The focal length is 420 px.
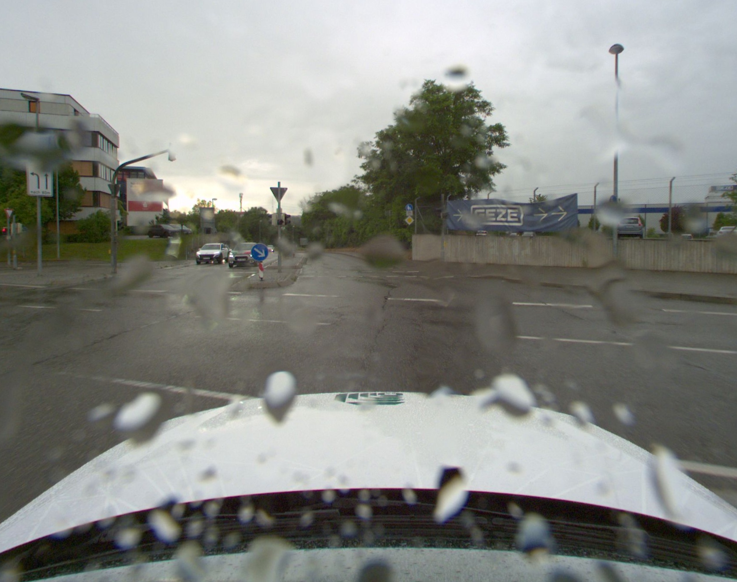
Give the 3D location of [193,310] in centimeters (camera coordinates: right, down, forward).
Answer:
(-392, 41, 953)

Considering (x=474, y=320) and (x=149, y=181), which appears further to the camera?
(x=149, y=181)

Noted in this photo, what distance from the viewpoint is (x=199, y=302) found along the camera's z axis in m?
10.6

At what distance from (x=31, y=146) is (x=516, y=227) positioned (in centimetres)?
4081

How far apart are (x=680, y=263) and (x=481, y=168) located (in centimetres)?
1314

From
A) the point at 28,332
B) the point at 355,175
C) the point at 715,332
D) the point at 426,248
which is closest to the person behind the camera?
the point at 715,332

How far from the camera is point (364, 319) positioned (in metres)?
7.78

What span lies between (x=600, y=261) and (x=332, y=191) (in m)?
65.6

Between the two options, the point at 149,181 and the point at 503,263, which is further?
the point at 149,181

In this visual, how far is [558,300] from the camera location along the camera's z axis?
962 cm

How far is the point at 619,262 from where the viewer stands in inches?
608

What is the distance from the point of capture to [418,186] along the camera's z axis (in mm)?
24897

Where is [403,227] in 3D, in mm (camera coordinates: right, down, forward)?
(2565, -4492, 29681)

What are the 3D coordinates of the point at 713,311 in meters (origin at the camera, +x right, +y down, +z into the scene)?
(6.62, 0.36, 8.24)

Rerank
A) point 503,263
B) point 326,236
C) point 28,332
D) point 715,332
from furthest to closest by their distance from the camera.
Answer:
point 326,236 → point 503,263 → point 28,332 → point 715,332

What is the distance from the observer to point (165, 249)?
42340 millimetres

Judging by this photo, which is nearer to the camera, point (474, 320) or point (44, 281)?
point (474, 320)

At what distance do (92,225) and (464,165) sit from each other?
34.7 meters

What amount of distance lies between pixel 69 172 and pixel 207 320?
3916 cm

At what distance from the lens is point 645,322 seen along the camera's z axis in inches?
286

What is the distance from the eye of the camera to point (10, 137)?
3477 cm

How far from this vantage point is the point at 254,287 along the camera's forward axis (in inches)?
546

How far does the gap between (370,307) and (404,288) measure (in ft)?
11.0
